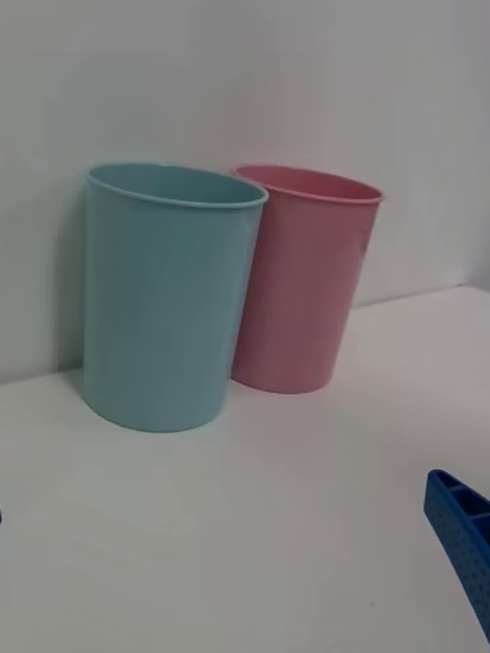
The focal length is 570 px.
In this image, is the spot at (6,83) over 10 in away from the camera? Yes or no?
yes

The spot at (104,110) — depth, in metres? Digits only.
0.524

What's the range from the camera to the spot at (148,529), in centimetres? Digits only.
41.9

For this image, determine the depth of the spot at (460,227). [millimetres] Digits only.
991

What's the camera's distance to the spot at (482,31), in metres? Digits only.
0.811

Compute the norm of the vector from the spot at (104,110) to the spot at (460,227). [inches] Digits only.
26.9

